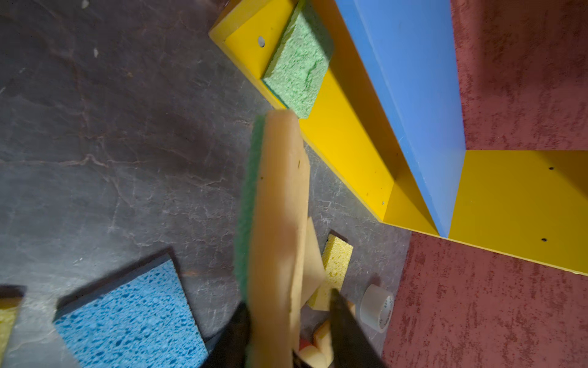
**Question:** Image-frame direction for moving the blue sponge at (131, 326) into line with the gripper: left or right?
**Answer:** Right

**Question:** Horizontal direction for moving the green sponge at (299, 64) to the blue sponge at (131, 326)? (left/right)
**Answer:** Left

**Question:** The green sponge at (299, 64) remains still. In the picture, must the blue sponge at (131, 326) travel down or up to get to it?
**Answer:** Up

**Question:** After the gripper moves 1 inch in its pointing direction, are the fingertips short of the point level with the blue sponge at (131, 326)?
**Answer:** Yep

